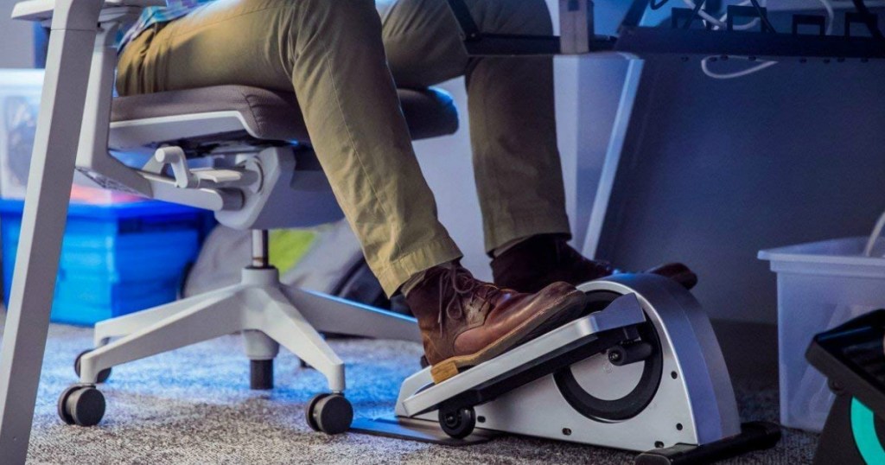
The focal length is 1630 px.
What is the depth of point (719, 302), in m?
3.168
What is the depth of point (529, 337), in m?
2.317
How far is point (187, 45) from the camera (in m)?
2.596
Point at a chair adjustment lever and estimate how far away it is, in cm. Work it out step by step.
Position in the image: (203, 174)
Edges: (155, 160), (258, 181)
Span in pixels = sqrt((258 - 155)**2 + (181 - 160)**2) = 105 px
Real span ~ 17.0 cm
Depth = focal length * real span / span in pixels = 1630 * 17.0 / 105 = 263.9 cm
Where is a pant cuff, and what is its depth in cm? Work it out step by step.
Position in the image: (416, 263)
Edges: (378, 280), (455, 245)
Span in pixels = sqrt((455 - 378)**2 + (280 - 245)**2) = 85 px
Real span ~ 12.4 cm
Depth = focal length * real span / span in pixels = 1630 * 12.4 / 85 = 237.8 cm
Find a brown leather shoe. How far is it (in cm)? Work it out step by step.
Position in the image: (562, 265)
Edges: (493, 262), (697, 277)
Span in pixels = sqrt((697 - 493)**2 + (277 - 262)**2) = 205 px
Real span ~ 32.8 cm
Depth = focal length * real span / span in pixels = 1630 * 32.8 / 205 = 260.8 cm
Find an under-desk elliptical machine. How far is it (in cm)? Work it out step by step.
Position in the image: (597, 385)
Edges: (357, 420), (725, 373)
Span in pixels = sqrt((725 - 357)**2 + (420 - 373)**2) = 371 px
Real span ~ 53.5 cm
Depth = focal length * real span / span in pixels = 1630 * 53.5 / 371 = 235.1 cm
